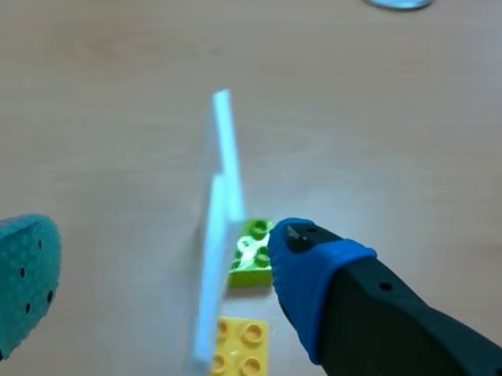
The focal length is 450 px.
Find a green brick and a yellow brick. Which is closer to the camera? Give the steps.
Green brick: pixel (251, 259), depth: about 23.8 cm
Yellow brick: pixel (237, 366), depth: about 20.6 cm
Depths: 20.6 < 23.8
Closer to the camera: yellow brick
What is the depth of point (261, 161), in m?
0.30
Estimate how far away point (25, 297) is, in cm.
11.6
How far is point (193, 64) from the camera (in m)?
0.34
